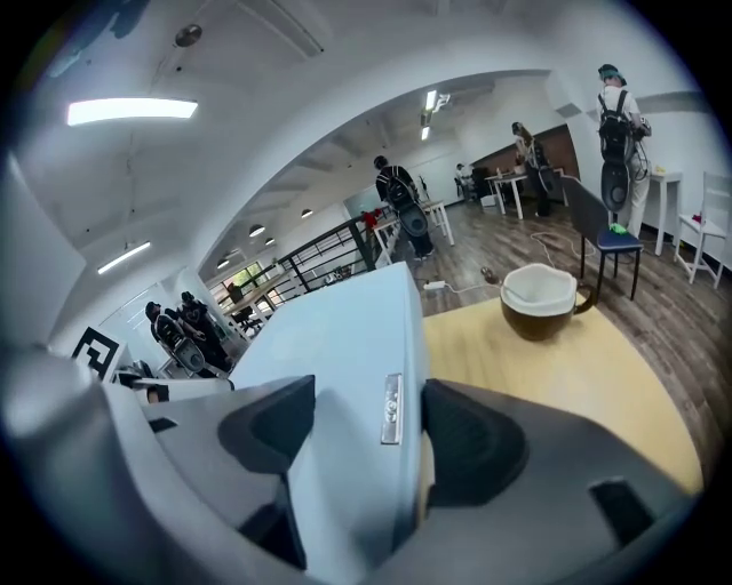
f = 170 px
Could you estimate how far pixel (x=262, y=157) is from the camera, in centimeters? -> About 206 centimeters from the camera.
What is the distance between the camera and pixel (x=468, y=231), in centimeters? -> 303 centimeters from the camera.
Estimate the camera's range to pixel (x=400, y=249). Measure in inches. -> Roughly 150 inches from the viewpoint.
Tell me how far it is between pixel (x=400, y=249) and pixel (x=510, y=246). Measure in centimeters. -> Looks like 228 centimeters.
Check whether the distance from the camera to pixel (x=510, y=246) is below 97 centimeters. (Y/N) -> N.
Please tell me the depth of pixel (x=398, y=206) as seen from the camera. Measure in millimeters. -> Estimated at 2224 millimeters.
